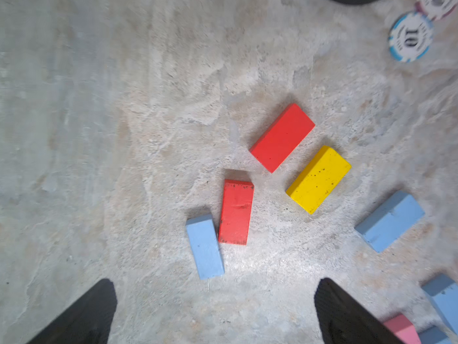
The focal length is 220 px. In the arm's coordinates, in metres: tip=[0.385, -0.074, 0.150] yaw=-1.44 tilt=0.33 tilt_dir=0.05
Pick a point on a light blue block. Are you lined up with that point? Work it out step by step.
Light blue block: pixel (206, 247)
Where the gripper would land: (213, 192)
Offset right in the picture ≈ -0.008 m
Offset up in the picture ≈ -0.049 m
Picture right, in the arm's axes = (cos(yaw), sin(yaw)) = (cos(-1.44), sin(-1.44)) = (0.130, -0.991)
Picture up, in the arm's axes = (-sin(yaw), cos(yaw)) = (0.991, 0.130)
Move = offset right × picture right + offset up × picture up = -0.008 × (0.130, -0.991) + (-0.049) × (0.991, 0.130) = (-0.050, 0.002) m
Goal = tip + move = (0.385, -0.074) + (-0.050, 0.002) = (0.335, -0.072) m
Distance to move = √((-0.050)² + 0.002²) = 0.050 m
Lined up (within 0.02 m)? 0.050 ≥ 0.02, so no
